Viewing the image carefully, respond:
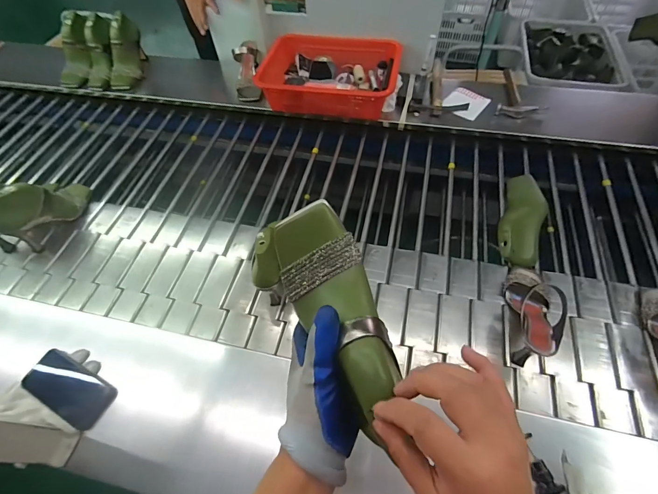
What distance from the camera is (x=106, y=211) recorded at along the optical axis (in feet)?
3.11

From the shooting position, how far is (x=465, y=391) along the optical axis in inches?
8.89

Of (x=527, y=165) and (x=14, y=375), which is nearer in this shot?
(x=14, y=375)

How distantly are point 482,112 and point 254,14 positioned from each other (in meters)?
0.78

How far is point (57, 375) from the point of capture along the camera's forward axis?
0.63 metres

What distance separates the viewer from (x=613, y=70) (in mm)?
2079

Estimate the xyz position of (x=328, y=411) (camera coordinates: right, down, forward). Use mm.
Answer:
(-1, 134, 281)

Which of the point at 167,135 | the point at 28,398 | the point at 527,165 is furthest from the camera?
the point at 167,135

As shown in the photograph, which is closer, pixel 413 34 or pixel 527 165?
pixel 527 165

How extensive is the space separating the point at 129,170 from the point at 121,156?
7.9cm

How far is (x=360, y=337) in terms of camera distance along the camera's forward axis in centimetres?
27.7

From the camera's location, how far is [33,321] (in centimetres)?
71.1

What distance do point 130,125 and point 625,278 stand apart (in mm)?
1537

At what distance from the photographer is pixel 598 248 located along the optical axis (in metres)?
0.93

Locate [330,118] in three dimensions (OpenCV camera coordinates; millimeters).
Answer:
(4, -417, 1123)

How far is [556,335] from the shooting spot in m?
0.61

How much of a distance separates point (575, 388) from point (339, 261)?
0.58 meters

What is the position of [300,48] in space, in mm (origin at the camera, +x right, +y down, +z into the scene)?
(-94, -647, 1124)

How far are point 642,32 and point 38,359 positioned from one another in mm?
2248

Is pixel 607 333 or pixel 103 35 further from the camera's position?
pixel 103 35

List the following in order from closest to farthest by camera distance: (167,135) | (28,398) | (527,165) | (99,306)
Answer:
(28,398) < (99,306) < (527,165) < (167,135)

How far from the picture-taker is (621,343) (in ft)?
2.19

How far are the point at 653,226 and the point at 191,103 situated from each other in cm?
140.9
